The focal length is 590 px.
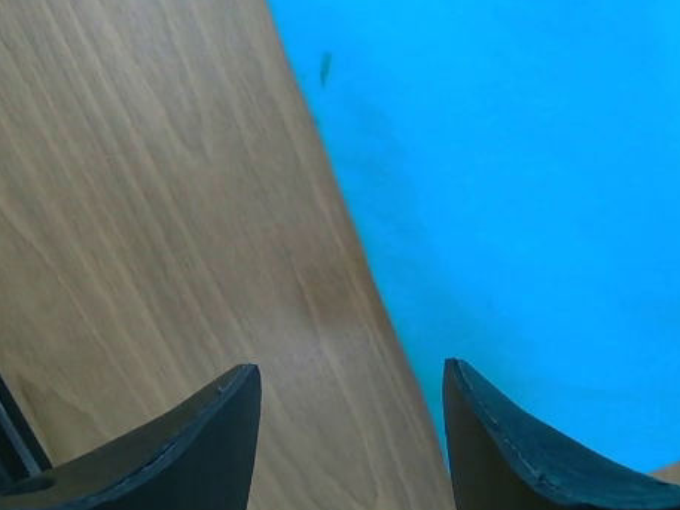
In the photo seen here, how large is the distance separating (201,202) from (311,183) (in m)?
0.04

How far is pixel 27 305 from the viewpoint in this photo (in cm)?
23.0

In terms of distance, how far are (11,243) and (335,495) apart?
158mm

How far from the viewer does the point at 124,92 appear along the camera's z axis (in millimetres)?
212

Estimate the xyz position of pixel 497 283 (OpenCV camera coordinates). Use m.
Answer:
(0.057, 0.010, 0.209)

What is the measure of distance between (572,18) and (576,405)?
136 mm

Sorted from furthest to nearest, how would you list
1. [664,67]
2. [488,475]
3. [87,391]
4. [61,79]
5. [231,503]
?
1. [87,391]
2. [61,79]
3. [664,67]
4. [231,503]
5. [488,475]

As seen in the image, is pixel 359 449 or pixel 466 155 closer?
pixel 466 155

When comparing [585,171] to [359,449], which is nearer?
[585,171]

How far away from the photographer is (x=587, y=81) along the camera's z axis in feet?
0.64

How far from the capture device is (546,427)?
0.314 ft

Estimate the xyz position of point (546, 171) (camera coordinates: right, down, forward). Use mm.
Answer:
(71, -28, 201)

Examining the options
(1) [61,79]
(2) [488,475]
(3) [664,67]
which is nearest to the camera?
(2) [488,475]

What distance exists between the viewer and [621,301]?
0.674 feet

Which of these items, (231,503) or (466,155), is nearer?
(231,503)

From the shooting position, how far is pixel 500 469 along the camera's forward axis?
0.08 m

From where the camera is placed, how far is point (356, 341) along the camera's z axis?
0.22m

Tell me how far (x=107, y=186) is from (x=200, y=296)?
2.01 inches

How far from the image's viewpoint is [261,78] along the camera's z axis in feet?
0.68

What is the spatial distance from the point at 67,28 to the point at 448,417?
18.1 centimetres

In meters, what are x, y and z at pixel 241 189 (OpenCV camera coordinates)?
(-0.035, -0.023, 0.213)

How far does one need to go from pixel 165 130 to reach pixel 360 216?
7.5 cm

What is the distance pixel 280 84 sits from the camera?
0.675ft
